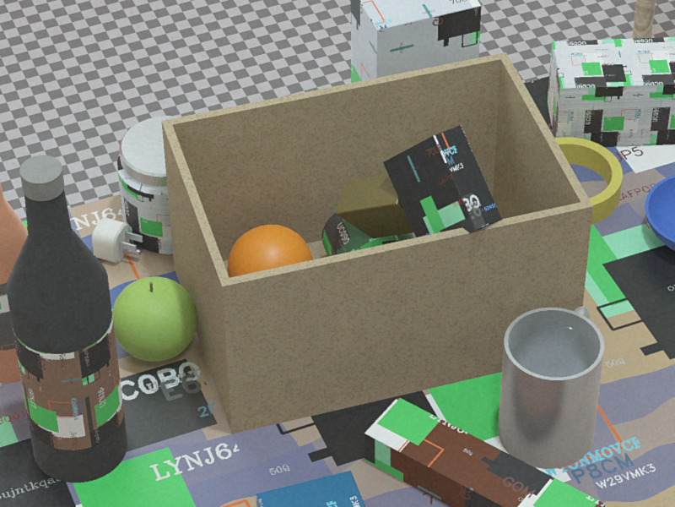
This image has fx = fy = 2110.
Distance between the mug at (549, 405) and the bottle at (64, 337) please
(Unit: metres) Answer in a sentence. -> They're about 0.38 m apart.
Estimate the distance between the camera and the box at (442, 185). (Unit: metres) Tell me briefly. -> Somewhere near 1.64 m.
Tell me the distance from the viewpoint to the mug at (549, 405). (Unit: metres) Tell me briefly. -> Close to 1.63 m.
